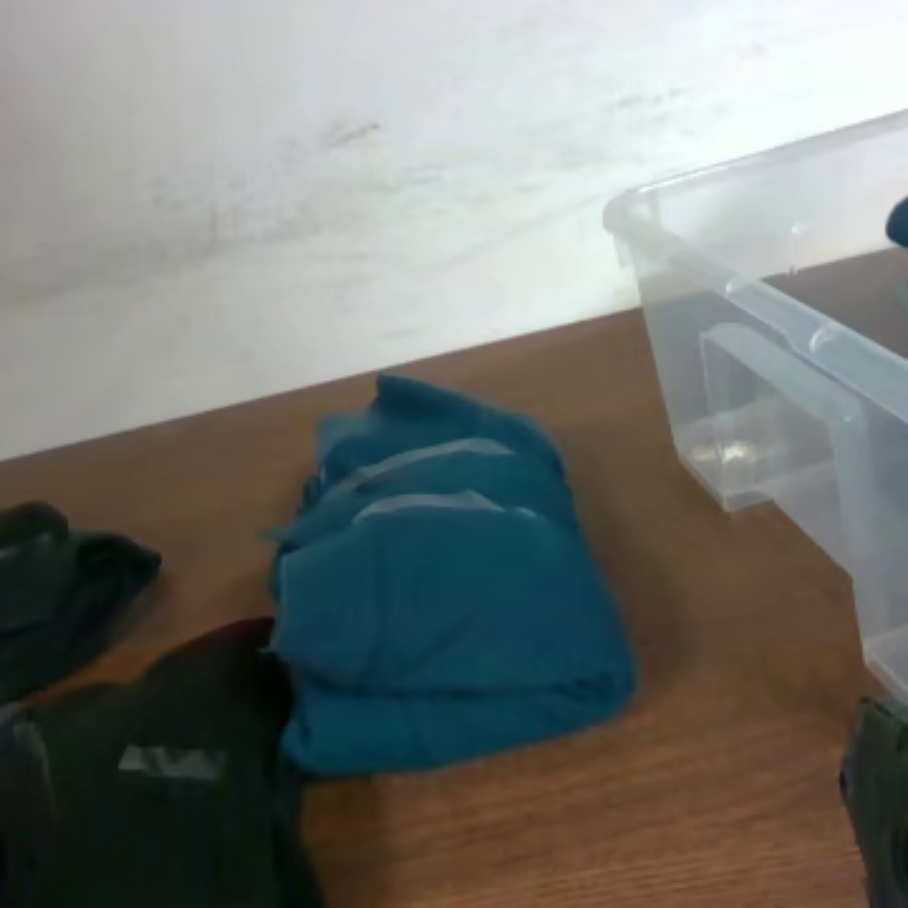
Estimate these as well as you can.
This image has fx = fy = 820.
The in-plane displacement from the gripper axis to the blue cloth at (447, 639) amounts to 0.2 cm left and 10.4 cm down.
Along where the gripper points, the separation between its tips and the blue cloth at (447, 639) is 14.9 cm.
